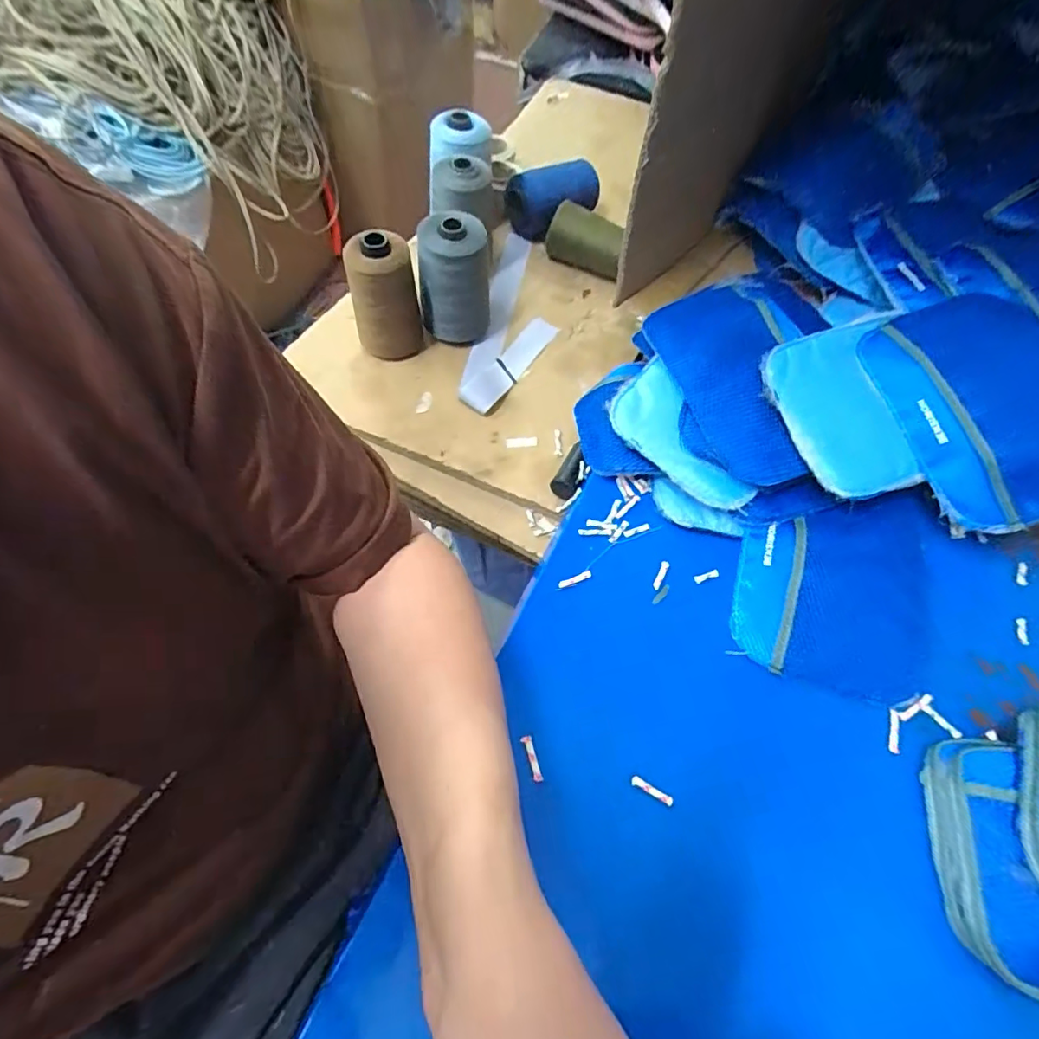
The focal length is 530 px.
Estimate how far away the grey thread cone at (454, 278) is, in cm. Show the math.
Opposite edges: (452, 210), (458, 346)
True size ≈ 13.6 cm
Apparent size = √((458 − 452)² + (346 − 210)²) = 136 px
Depth = focal length × true size / apparent size = 530 × 13.6 / 136 = 53.0 cm
